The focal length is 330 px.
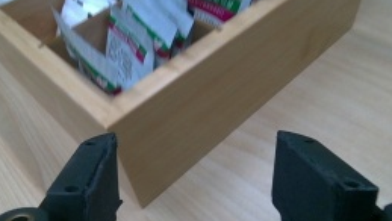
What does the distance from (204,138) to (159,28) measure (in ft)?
0.24

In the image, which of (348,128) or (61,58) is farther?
(348,128)

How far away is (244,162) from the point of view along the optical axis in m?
0.20

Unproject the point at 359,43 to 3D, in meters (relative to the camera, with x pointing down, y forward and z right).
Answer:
(-0.053, 0.274, 0.128)

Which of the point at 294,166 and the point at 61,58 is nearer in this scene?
the point at 294,166

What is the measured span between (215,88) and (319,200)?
0.11 metres

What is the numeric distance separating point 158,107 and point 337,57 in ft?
0.57

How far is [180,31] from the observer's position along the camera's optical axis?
6.30 inches

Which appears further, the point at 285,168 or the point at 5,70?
the point at 5,70

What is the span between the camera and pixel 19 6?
0.738 ft

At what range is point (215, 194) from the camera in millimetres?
191

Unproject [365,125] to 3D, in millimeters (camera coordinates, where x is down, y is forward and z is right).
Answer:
(10, 219, 108)

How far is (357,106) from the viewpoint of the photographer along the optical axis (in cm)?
22.9

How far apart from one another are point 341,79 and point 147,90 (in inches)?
6.34

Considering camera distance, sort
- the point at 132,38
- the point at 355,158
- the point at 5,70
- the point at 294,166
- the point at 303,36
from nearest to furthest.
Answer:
the point at 294,166
the point at 132,38
the point at 355,158
the point at 303,36
the point at 5,70

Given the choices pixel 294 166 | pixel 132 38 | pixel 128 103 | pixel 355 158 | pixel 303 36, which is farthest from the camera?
pixel 303 36

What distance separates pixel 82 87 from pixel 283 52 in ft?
0.42

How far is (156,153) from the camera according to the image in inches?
6.69

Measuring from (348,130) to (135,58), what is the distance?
5.55 inches

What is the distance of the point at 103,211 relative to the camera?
78mm

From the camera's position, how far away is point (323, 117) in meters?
0.23

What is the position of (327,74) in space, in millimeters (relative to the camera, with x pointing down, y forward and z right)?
(-26, 252, 96)

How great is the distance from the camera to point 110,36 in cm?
20.0
